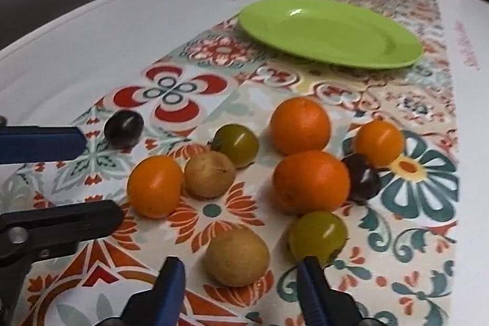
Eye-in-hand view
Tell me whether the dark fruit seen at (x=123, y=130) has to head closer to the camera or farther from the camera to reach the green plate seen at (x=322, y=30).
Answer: farther
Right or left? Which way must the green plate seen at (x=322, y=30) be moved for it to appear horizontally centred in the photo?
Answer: left
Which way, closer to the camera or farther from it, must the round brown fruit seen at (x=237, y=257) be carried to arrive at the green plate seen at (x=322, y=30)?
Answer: farther
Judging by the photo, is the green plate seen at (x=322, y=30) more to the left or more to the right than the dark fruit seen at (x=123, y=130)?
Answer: right
